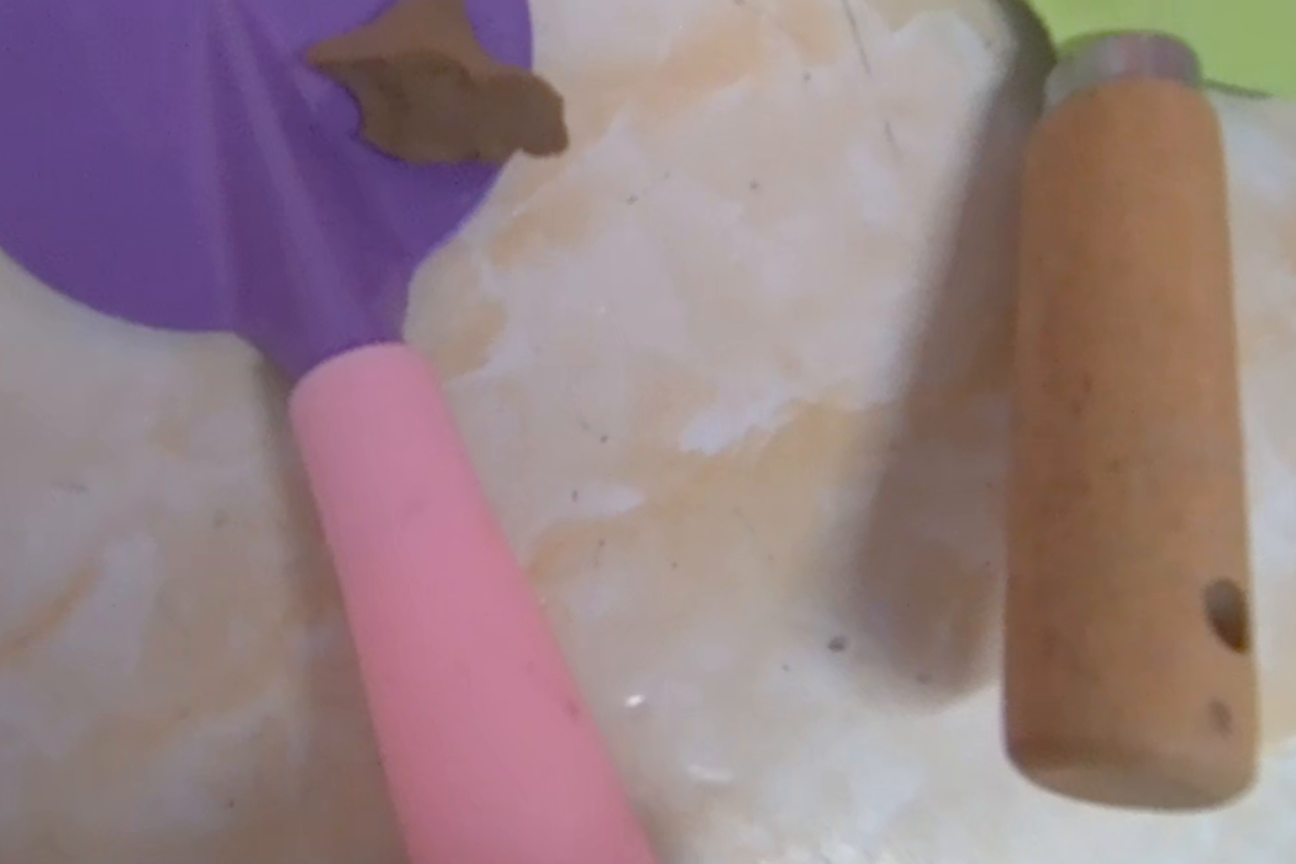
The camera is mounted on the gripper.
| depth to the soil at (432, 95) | 4.6 inches |
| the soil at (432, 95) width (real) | 0.7 inches |
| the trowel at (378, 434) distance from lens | 4.2 inches |
